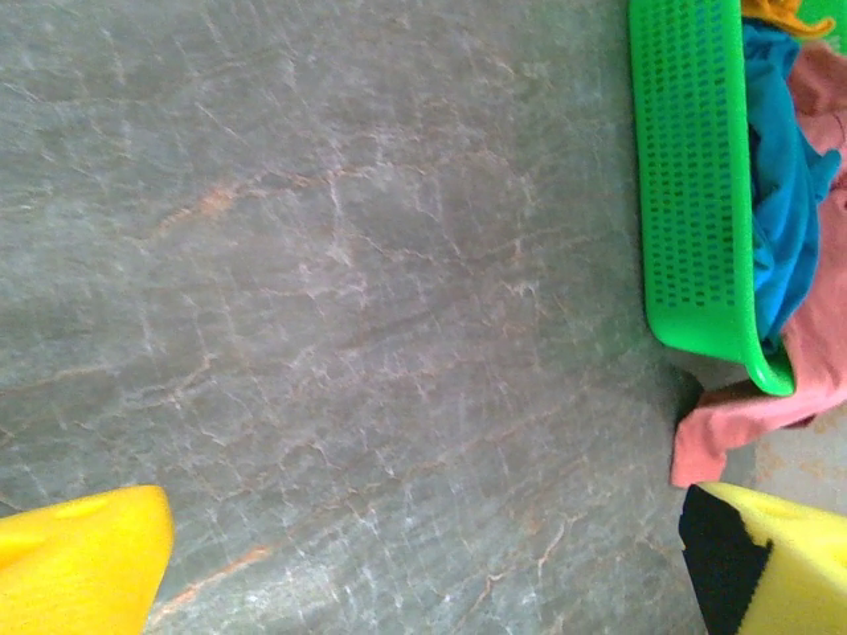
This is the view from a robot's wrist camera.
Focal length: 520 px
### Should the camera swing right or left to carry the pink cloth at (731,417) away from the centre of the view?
left

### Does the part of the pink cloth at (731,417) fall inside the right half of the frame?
yes

